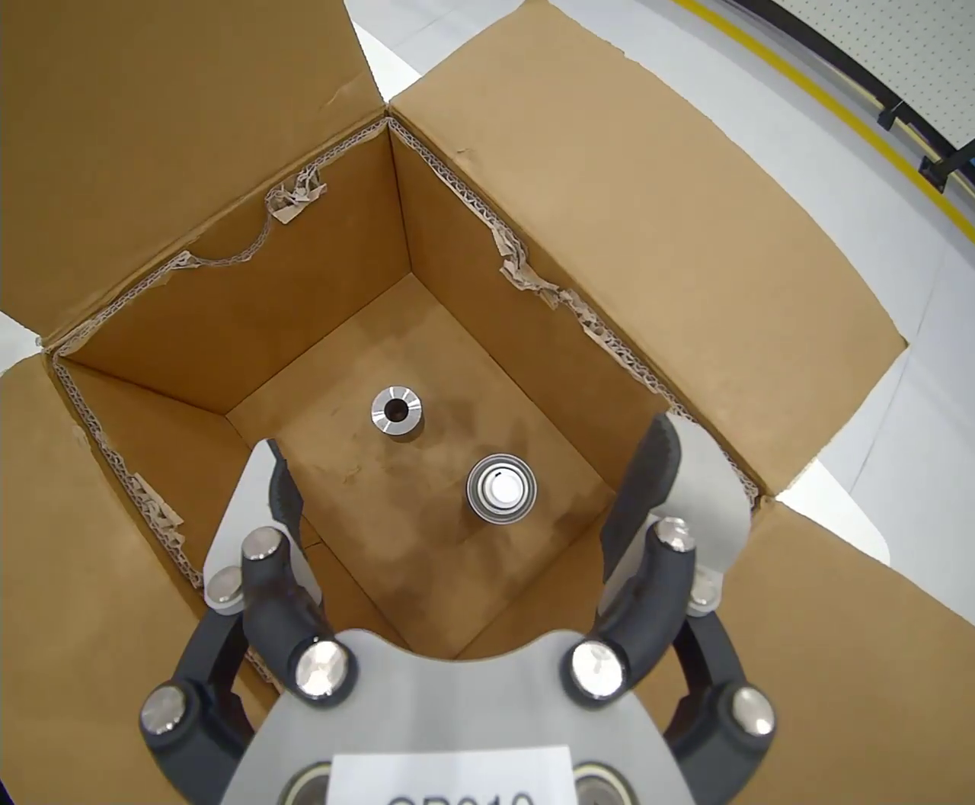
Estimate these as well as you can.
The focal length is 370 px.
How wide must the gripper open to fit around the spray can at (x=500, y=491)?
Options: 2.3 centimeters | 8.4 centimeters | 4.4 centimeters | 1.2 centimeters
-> 4.4 centimeters
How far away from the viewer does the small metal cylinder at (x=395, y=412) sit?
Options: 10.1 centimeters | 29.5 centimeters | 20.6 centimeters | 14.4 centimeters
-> 29.5 centimeters
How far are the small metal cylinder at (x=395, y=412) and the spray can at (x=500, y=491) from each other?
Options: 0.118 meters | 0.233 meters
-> 0.118 meters
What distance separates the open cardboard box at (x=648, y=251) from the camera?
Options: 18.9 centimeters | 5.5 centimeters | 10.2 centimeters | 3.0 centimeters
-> 18.9 centimeters
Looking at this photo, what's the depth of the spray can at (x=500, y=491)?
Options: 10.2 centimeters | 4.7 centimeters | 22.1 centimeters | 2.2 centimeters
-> 22.1 centimeters
